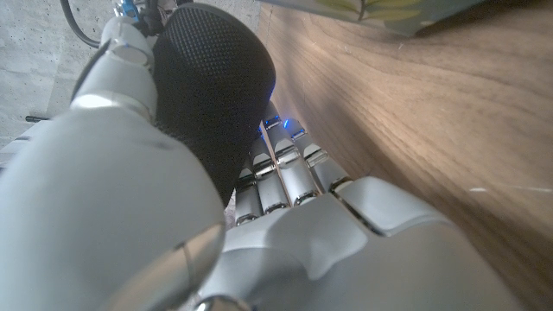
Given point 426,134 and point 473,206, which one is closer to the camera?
point 473,206

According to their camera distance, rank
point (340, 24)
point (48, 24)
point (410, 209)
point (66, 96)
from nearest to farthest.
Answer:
point (410, 209)
point (340, 24)
point (48, 24)
point (66, 96)

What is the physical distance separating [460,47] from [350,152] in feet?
0.308

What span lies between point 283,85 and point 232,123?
0.996ft

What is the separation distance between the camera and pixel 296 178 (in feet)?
0.331

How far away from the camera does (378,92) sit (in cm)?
14.8

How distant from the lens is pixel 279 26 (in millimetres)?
457

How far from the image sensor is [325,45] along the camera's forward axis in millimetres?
233

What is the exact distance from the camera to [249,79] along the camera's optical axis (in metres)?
0.108

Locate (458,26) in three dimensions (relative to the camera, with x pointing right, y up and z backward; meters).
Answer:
(0.095, 0.063, -0.099)

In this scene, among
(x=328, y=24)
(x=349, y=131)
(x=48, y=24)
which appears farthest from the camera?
(x=48, y=24)

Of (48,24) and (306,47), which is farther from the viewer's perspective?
(48,24)

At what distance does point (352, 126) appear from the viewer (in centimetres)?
17.6

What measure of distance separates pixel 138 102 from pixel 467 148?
0.144 m

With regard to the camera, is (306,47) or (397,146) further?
(306,47)

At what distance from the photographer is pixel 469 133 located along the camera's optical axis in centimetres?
9.2

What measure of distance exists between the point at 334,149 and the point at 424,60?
10.0 centimetres

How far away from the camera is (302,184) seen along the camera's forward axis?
0.318 ft

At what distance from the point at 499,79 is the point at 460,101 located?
0.56 inches

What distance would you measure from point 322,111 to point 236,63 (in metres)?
0.149

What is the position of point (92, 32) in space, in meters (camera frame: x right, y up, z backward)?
(-0.592, 0.387, -0.639)

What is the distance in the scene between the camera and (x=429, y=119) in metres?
0.110

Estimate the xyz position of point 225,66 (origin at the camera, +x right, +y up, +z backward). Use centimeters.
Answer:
(-2.5, 4.5, -10.1)
